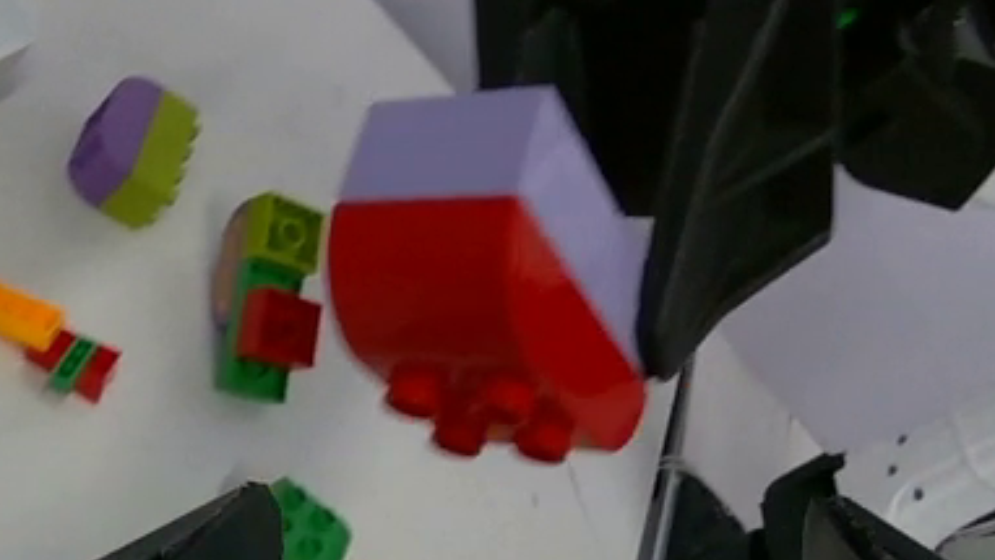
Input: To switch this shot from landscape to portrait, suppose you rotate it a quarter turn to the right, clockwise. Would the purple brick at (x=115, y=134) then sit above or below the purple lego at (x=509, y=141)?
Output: above
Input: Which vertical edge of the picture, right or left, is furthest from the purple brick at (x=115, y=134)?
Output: right
